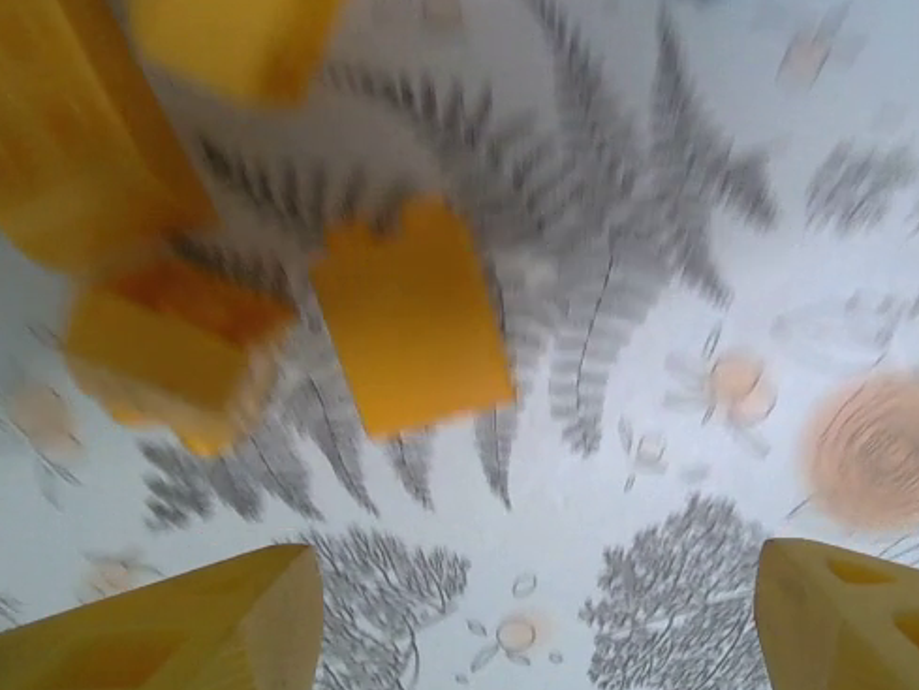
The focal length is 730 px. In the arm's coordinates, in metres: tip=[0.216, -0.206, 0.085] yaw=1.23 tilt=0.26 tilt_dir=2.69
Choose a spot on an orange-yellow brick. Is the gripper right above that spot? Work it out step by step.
Orange-yellow brick: pixel (36, 96)
Going straight down, the gripper lands at: (526, 400)
Error right in the image ≈ -0.085 m
Error up in the image ≈ 0.064 m
Image right, in the arm's axes = (cos(yaw), sin(yaw)) = (cos(1.23), sin(1.23)) = (0.334, 0.942)
Image up, in the arm's axes = (-sin(yaw), cos(yaw)) = (-0.942, 0.334)
Move = error right * image right + error up * image up = -0.085 * (0.334, 0.942) + 0.064 * (-0.942, 0.334) = (-0.089, -0.059) m
Goal = tip + move = (0.216, -0.206) + (-0.089, -0.059) = (0.127, -0.265) m
Distance to move = sqrt((-0.089)^2 + (-0.059)^2) = 0.107 m
Lined up (within 0.02 m)? 0.107 >= 0.02, so no
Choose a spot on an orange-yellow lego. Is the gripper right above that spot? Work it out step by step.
Orange-yellow lego: pixel (237, 12)
Going straight down, the gripper lands at: (526, 400)
Error right in the image ≈ -0.045 m
Error up in the image ≈ 0.075 m
Image right, in the arm's axes = (cos(yaw), sin(yaw)) = (cos(1.23), sin(1.23)) = (0.334, 0.942)
Image up, in the arm's axes = (-sin(yaw), cos(yaw)) = (-0.942, 0.334)
Move = error right * image right + error up * image up = -0.045 * (0.334, 0.942) + 0.075 * (-0.942, 0.334) = (-0.086, -0.017) m
Goal = tip + move = (0.216, -0.206) + (-0.086, -0.017) = (0.130, -0.223) m
Distance to move = sqrt((-0.086)^2 + (-0.017)^2) = 0.088 m
Lined up (within 0.02 m)? 0.088 >= 0.02, so no
